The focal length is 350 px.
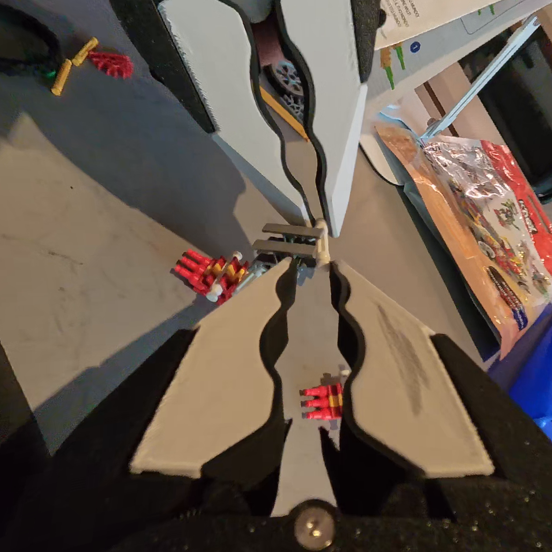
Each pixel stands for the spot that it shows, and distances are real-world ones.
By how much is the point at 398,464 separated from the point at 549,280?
1.606 feet

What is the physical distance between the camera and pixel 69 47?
229mm

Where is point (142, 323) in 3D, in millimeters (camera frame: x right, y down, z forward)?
(-63, 24, 179)

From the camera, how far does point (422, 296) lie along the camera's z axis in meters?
0.292

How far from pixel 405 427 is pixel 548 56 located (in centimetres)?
160.2

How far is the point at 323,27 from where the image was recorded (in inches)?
5.15

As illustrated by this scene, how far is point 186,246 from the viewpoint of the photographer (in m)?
0.208

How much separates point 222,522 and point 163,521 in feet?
0.037

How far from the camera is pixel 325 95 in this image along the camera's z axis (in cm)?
13.9

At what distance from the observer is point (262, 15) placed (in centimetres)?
15.4

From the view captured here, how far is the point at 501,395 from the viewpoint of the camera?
0.070 metres

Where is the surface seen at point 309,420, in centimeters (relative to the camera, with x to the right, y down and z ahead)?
(2.0, 8.3, 19.6)

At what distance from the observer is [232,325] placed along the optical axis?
9.9 cm

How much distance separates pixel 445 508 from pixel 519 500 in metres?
0.012

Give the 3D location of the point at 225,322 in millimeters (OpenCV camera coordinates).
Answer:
(-13, 13, 100)

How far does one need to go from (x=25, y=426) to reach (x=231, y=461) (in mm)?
105

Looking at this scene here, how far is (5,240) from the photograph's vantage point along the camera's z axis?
169 millimetres
